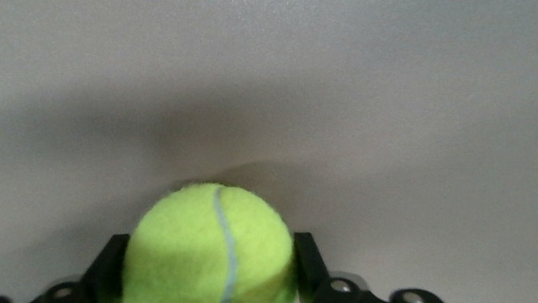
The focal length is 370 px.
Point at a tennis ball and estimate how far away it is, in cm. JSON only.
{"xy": [210, 269], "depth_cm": 11.9}
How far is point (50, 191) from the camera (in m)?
0.165
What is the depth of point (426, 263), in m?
0.176
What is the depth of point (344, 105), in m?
0.159
